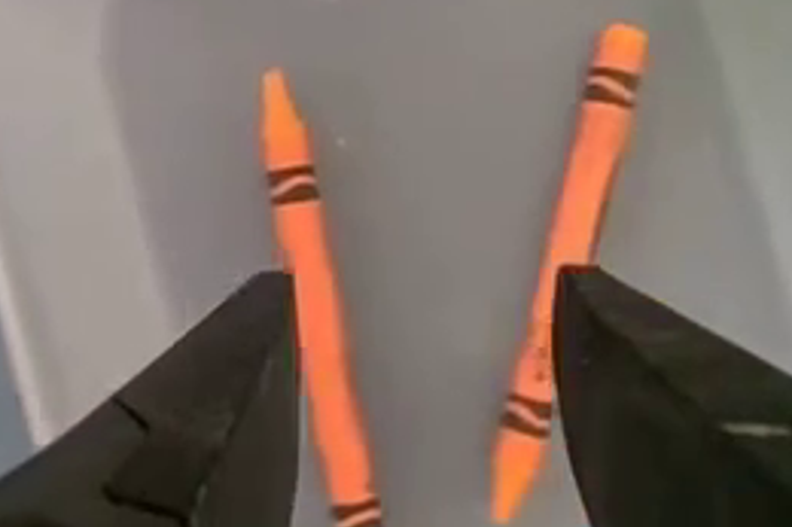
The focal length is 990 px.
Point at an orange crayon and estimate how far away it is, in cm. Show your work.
Location: (613, 83)
Opposite edges: (502, 523), (628, 24)
Apparent size = √((628 - 502)² + (523 - 24)²) = 515 px
Real size ≈ 9.4 cm
Distance = focal length × real size / apparent size = 990 × 9.4 / 515 = 18.1 cm
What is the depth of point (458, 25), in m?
0.187
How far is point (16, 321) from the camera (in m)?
0.120
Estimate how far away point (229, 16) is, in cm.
18.8
